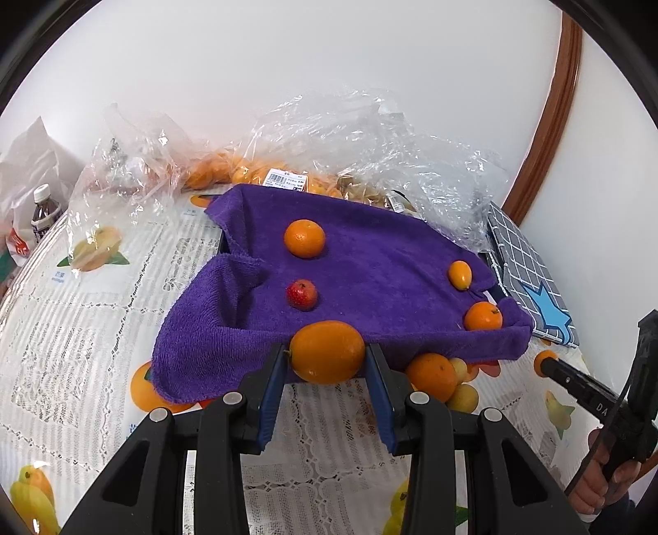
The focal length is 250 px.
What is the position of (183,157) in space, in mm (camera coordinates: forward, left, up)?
(257, 180, 164)

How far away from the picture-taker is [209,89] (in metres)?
0.291

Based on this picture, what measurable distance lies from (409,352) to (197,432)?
0.142 meters

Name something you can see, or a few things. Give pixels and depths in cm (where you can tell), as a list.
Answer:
- bottle (43, 212)
- red strawberry-like fruit (302, 294): 18.6 cm
- oval kumquat (459, 275): 28.5 cm
- oval orange fruit (327, 362): 10.8 cm
- purple towel (370, 264): 27.3 cm
- small orange (483, 316): 21.6 cm

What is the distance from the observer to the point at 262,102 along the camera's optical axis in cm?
33.3

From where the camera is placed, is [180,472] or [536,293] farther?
[536,293]

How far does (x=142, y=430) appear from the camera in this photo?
0.054m

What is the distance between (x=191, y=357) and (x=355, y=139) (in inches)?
15.45

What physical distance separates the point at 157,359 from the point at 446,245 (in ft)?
1.198

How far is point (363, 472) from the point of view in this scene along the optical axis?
0.119 m

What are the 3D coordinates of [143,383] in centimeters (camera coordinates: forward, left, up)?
(11.6, 10.9, -5.9)

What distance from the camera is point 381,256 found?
0.294 meters

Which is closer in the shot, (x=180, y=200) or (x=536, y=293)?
(x=180, y=200)

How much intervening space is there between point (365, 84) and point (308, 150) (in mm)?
178

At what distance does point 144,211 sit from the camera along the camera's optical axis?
0.684 feet

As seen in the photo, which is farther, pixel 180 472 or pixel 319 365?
pixel 319 365

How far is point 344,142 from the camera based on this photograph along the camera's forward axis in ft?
1.196

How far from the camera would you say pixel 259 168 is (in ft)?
1.087
